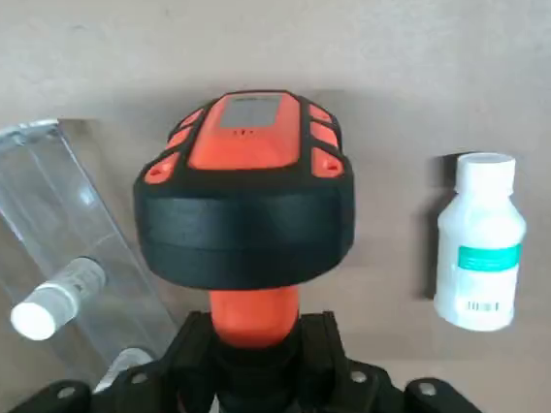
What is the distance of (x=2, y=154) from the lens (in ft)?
0.839

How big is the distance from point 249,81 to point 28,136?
151 millimetres

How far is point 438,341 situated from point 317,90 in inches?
7.89

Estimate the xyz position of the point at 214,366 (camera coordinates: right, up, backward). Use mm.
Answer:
(-19, -51, -117)

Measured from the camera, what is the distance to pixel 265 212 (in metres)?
0.082

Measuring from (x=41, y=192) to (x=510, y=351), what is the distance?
14.02 inches

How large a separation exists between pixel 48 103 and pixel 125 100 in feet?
0.171

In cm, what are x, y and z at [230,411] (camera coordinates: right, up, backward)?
(-1.5, -6.7, -12.0)

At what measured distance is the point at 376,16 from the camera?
0.205 meters

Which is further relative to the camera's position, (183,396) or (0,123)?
(0,123)

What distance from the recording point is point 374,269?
257mm

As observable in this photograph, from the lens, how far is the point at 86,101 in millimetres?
239

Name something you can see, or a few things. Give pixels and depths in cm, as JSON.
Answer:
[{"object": "barcode scanner", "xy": [245, 195], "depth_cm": 8.1}, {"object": "white bottle", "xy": [480, 239], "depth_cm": 19.9}]

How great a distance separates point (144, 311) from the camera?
0.951 ft

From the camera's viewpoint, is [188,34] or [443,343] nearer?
[188,34]

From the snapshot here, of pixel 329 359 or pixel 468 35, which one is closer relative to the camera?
pixel 329 359

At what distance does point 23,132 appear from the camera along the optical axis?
0.804 ft

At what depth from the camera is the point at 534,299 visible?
9.91 inches
